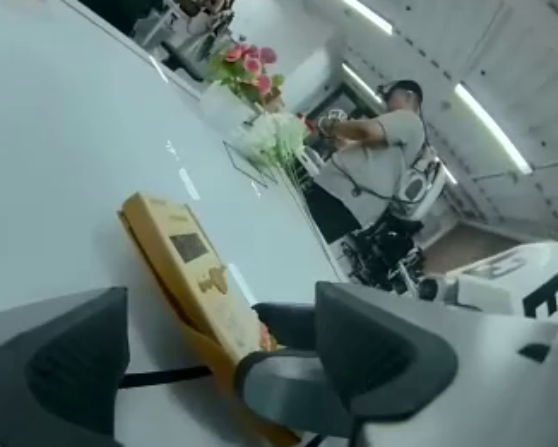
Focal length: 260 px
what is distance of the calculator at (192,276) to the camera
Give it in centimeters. 11.6 centimetres.
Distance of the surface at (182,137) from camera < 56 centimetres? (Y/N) Y.
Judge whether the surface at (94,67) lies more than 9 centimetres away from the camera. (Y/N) Y.
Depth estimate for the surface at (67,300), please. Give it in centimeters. 6.0 centimetres.
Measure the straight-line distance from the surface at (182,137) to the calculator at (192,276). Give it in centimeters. 22.1 centimetres.
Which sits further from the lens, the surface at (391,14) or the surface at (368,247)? The surface at (368,247).
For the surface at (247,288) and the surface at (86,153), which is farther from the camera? The surface at (247,288).
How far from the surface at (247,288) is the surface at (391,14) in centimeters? 421.9 centimetres.
